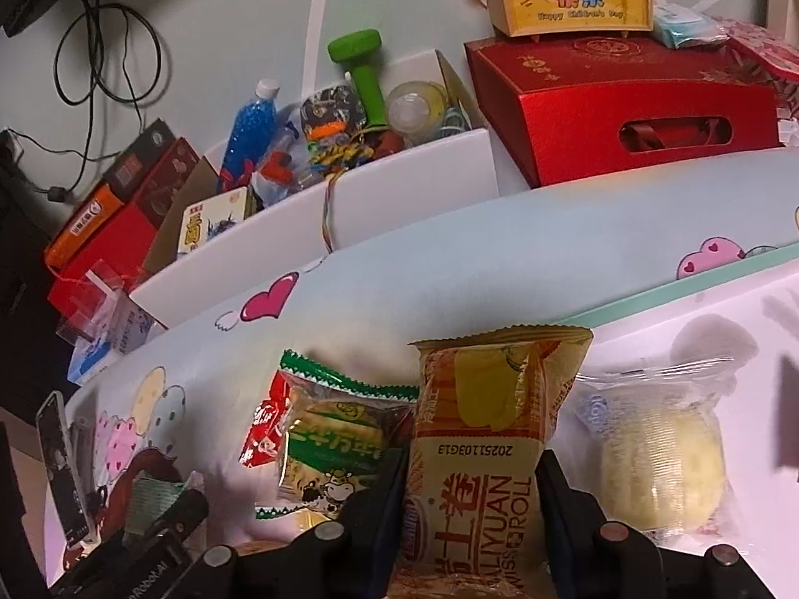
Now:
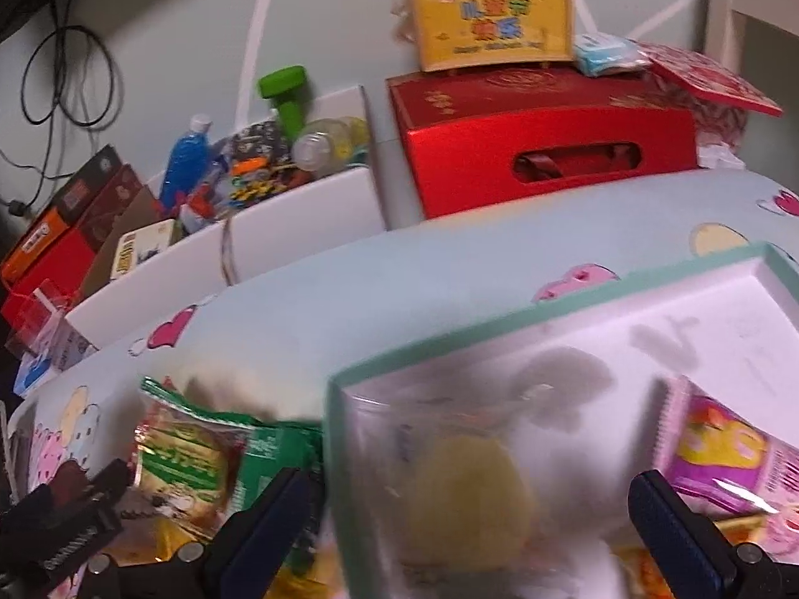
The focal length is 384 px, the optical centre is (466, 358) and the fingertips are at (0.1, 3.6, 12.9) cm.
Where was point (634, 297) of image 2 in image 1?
[764, 272]
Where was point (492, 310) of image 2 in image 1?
[643, 279]
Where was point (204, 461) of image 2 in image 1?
[369, 444]
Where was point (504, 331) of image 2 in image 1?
[668, 300]
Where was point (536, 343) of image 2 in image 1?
[691, 311]
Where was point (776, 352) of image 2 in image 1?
out of view
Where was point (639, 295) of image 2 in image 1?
[768, 271]
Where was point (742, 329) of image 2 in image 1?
out of view
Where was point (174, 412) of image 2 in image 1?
[324, 389]
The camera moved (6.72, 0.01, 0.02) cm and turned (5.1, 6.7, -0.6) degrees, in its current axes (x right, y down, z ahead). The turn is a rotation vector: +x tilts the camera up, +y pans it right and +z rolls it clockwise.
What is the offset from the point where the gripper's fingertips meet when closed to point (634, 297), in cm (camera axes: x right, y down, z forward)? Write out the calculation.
Match in image 1: (764, 272)
Lens distortion: too large to triangulate
Estimated depth ≈ 20.6 cm
Right of the camera ≈ 9.8 cm
Down from the camera ≈ -3.5 cm
Offset = (right, down, depth) - fingertips = (9.8, -3.5, 20.6) - (0.1, 3.6, 12.9) = (9.7, -7.1, 7.7) cm
Between the fingers? no
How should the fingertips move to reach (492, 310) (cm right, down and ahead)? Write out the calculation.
Match in image 1: (643, 279)
Lens distortion: too large to triangulate
Estimated depth ≈ 23.2 cm
Right of the camera = (x - centre x) * depth / focal length = (492 - 466) * 23.2 / 384 = 1.6 cm
Down from the camera = (y - centre y) * depth / focal length = (310 - 358) * 23.2 / 384 = -2.9 cm
Offset = (right, down, depth) - fingertips = (1.6, -2.9, 23.2) - (0.1, 3.6, 12.9) = (1.5, -6.5, 10.3) cm
Between the fingers? no
